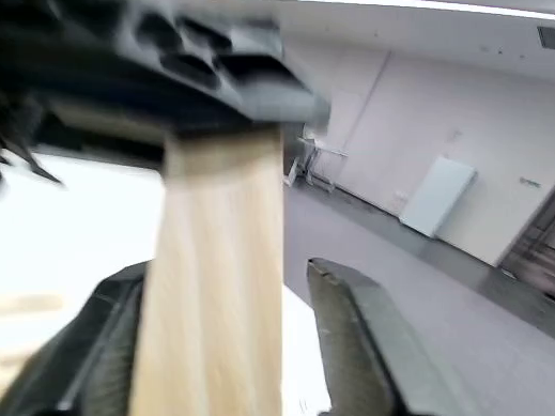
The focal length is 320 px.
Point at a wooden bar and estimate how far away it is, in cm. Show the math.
Position in the image: (214, 322)
Opposite edges: (142, 306), (281, 306)
Apparent size = 281 − 142 = 139 px
Physical size ≈ 3.1 cm
Distance from the camera = focal length × physical size / apparent size = 320 × 3.1 / 139 = 7.1 cm
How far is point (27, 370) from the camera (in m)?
0.056
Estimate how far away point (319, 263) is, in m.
0.089
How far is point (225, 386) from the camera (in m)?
0.070
